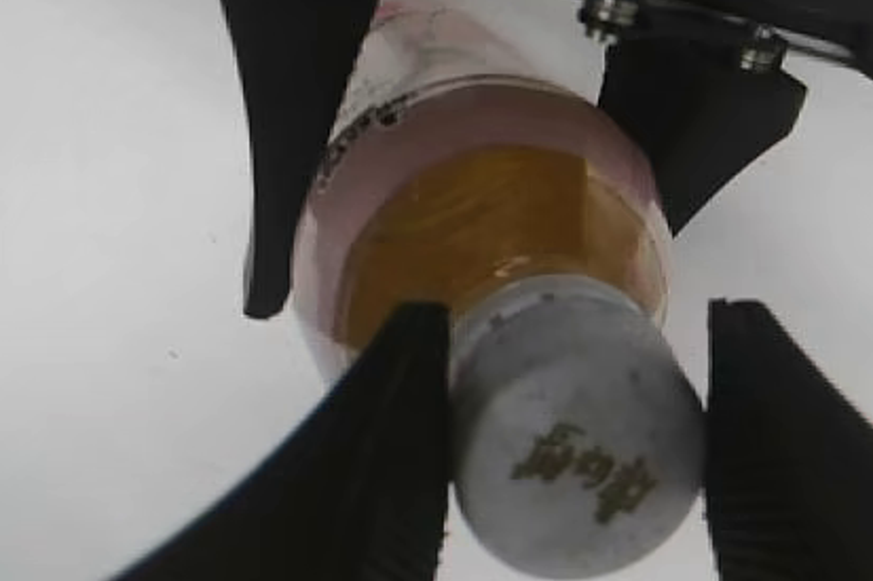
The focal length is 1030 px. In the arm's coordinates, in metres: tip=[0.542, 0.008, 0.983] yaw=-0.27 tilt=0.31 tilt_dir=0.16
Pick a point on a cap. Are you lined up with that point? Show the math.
Cap: at (576, 408)
Spot straight below the gripper: (582, 388)
Error right in the picture ≈ -0.004 m
Error up in the picture ≈ 0.005 m
Picture right, in the arm's axes = (cos(yaw), sin(yaw)) = (cos(-0.27), sin(-0.27)) = (0.964, -0.267)
Picture up, in the arm's axes = (-sin(yaw), cos(yaw)) = (0.267, 0.964)
Move = error right × picture right + error up × picture up = -0.004 × (0.964, -0.267) + 0.005 × (0.267, 0.964) = (-0.003, 0.006) m
Goal = tip + move = (0.542, 0.008) + (-0.003, 0.006) = (0.539, 0.014) m
Length of the move = √((-0.003)² + 0.006²) = 0.007 m
Lined up (within 0.02 m)? 0.007 < 0.02, so yes
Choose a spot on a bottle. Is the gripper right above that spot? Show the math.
Bottle: at (476, 189)
Spot straight below the gripper: (582, 388)
Error right in the picture ≈ -0.006 m
Error up in the picture ≈ 0.016 m
Picture right, in the arm's axes = (cos(yaw), sin(yaw)) = (cos(-0.27), sin(-0.27)) = (0.964, -0.267)
Picture up, in the arm's axes = (-sin(yaw), cos(yaw)) = (0.267, 0.964)
Move = error right × picture right + error up × picture up = -0.006 × (0.964, -0.267) + 0.016 × (0.267, 0.964) = (-0.002, 0.017) m
Goal = tip + move = (0.542, 0.008) + (-0.002, 0.017) = (0.540, 0.025) m
Length of the move = √((-0.002)² + 0.017²) = 0.017 m
Lined up (within 0.02 m)? 0.017 < 0.02, so yes
